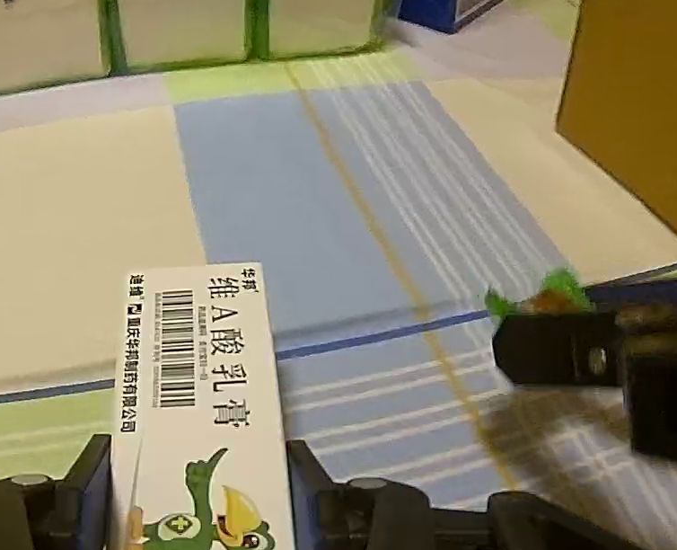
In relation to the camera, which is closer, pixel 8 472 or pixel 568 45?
pixel 8 472

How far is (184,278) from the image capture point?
0.565 ft

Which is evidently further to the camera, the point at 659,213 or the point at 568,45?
the point at 568,45

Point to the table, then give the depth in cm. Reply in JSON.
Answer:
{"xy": [5, 224], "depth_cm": 25.5}

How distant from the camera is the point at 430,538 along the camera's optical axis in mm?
86

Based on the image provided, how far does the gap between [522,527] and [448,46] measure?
39.2 cm

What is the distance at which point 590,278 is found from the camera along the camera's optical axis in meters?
0.270

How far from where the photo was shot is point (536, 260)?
27.5 cm

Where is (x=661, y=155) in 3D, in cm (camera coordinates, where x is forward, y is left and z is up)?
(29.5, -15.9, 5.6)

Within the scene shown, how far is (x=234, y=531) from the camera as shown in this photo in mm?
124

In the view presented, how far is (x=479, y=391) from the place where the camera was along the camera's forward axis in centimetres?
22.1

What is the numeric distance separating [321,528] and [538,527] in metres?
0.034

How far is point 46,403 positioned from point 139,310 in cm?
6.2

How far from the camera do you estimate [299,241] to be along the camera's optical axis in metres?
0.267

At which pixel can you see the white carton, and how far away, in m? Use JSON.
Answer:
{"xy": [207, 430], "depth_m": 0.140}

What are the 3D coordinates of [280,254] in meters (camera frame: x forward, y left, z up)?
(0.259, 0.022, 0.008)

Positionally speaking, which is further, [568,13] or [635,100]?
[568,13]

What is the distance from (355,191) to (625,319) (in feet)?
0.576

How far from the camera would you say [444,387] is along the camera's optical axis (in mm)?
221
